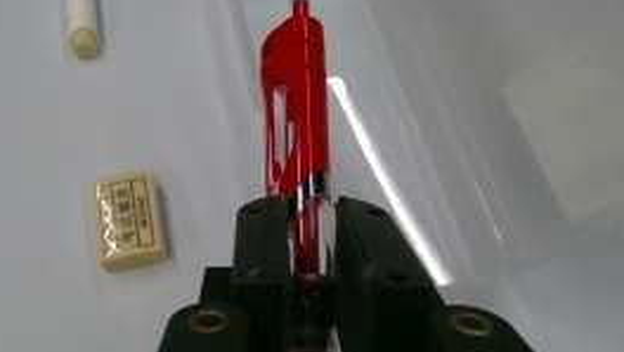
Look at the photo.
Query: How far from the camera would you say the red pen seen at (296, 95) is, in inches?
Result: Its depth is about 3.9 in.
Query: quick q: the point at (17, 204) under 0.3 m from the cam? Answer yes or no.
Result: Yes.
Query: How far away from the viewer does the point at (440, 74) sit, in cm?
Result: The depth is 24.0 cm.
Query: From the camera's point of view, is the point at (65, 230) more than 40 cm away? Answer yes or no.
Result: No.
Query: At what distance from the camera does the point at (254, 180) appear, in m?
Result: Estimated at 0.203 m.
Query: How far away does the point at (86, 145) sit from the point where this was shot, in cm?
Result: 20.2 cm from the camera.
